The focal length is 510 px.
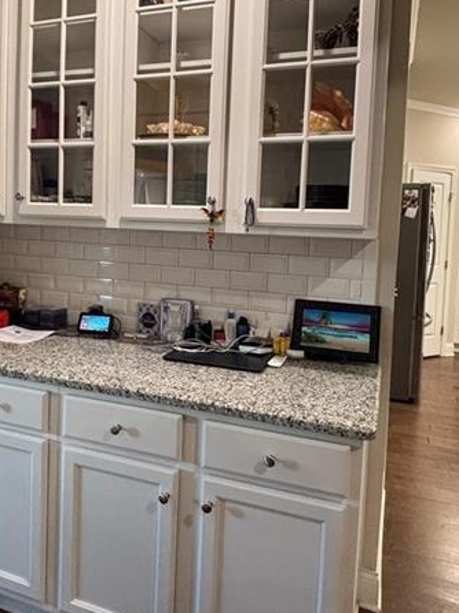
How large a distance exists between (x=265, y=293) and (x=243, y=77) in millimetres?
824

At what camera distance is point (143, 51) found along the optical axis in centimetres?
180

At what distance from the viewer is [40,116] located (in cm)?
196

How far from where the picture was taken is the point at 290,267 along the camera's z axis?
2.01 meters

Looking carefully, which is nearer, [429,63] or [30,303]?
[30,303]

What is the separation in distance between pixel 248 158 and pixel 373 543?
1.53 metres

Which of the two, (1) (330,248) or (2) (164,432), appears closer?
(2) (164,432)

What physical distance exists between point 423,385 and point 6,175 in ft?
13.8

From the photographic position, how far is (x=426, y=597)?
7.15ft

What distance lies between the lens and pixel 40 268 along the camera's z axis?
93.3 inches

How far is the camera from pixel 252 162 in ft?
5.60

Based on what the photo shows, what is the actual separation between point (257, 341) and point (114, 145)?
0.94m

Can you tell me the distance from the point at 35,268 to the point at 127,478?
1.21 metres

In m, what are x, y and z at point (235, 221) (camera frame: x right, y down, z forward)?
(0.02, -0.30, 1.77)

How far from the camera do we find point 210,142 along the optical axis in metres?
1.74

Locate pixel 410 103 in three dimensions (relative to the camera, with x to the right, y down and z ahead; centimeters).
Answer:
(188, -213, 522)

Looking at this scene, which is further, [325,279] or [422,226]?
[422,226]

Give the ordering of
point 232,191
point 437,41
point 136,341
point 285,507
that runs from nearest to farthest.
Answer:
point 285,507, point 232,191, point 136,341, point 437,41

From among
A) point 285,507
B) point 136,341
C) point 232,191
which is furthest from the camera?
point 136,341

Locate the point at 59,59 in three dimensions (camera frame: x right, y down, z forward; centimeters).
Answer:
(-68, -99, 191)

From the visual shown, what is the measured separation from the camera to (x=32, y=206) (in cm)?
200

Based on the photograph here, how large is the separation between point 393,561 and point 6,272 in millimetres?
2211

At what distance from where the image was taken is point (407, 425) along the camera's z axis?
12.9 feet
